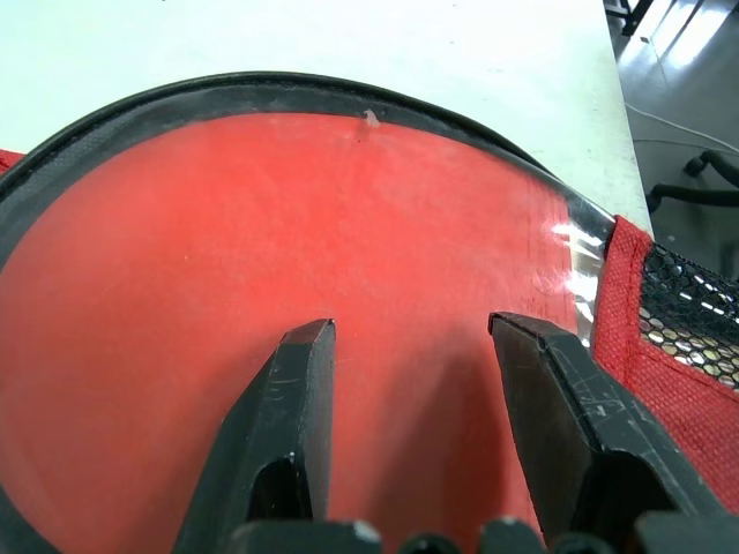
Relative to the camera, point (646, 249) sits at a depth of 0.14 meters.
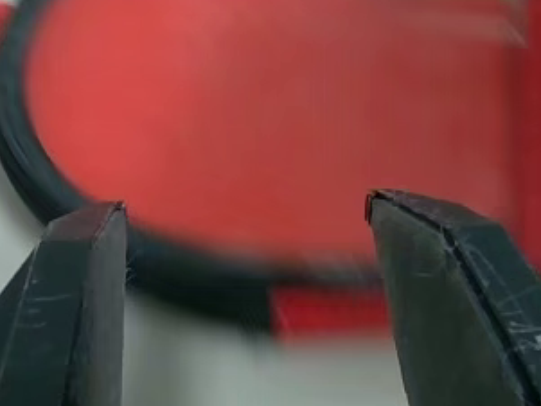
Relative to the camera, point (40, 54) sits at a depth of 0.19 meters.
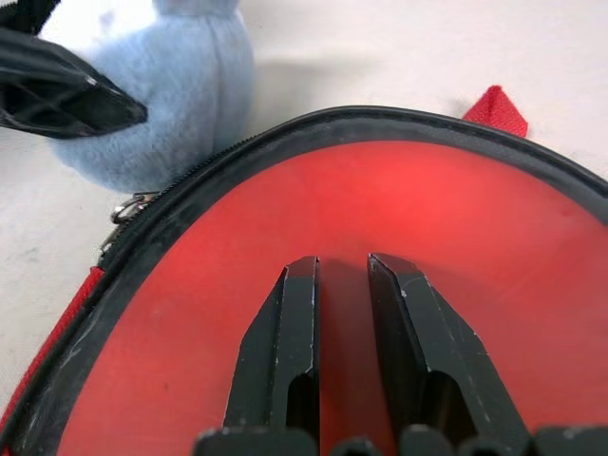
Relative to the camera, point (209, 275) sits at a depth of 0.11 meters.
